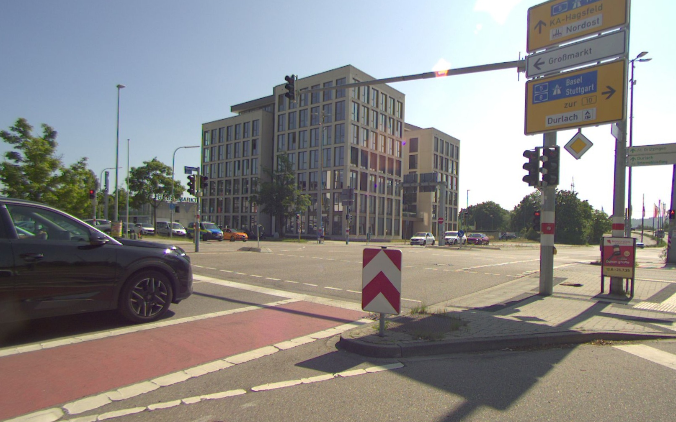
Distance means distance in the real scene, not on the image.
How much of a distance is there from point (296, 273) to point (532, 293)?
5.83 metres

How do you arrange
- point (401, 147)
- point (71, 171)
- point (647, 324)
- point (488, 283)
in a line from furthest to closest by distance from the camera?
point (401, 147)
point (71, 171)
point (488, 283)
point (647, 324)

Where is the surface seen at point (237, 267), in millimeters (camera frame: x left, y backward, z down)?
(3012, -12363, 1616)

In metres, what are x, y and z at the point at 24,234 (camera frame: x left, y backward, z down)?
(4.39, -5.85, 0.32)

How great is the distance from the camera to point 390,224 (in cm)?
7517

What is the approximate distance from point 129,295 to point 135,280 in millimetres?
214

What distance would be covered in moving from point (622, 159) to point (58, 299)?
10.8 m

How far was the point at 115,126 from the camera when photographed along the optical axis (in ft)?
93.0

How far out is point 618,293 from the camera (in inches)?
355

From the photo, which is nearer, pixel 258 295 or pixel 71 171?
pixel 258 295

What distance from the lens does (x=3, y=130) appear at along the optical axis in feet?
75.1

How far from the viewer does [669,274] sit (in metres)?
12.4

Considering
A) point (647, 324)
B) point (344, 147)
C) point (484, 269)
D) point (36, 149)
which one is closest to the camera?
point (647, 324)

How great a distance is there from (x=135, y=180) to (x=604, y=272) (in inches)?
1696

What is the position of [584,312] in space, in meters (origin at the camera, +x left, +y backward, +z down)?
(-4.14, -6.81, 1.64)

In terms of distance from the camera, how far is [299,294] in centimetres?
818

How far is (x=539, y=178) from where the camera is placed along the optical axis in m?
9.34

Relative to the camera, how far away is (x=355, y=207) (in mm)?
66793

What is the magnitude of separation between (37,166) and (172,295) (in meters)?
22.0

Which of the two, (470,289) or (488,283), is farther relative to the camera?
(488,283)

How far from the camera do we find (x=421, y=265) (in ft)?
46.6

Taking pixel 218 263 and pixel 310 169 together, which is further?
pixel 310 169

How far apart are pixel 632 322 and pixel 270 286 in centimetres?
664
